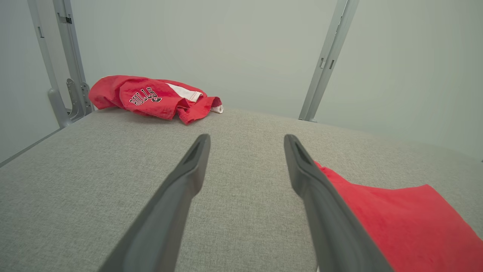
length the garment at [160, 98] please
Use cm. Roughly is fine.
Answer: It comes to about 27 centimeters.
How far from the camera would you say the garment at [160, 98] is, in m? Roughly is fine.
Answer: It's about 0.35 meters away.
